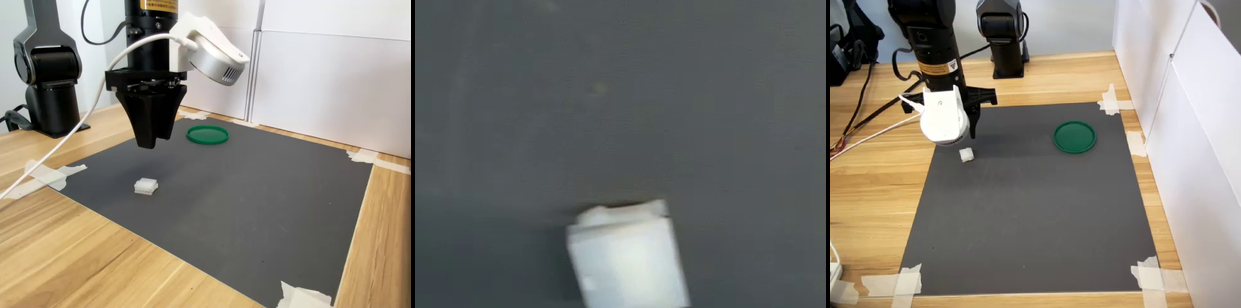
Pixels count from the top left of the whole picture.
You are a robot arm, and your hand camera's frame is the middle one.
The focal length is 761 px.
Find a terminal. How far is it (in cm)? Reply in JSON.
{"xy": [627, 262], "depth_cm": 17.7}
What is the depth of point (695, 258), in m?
0.191
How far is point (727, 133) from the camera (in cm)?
17.6
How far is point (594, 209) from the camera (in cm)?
17.9
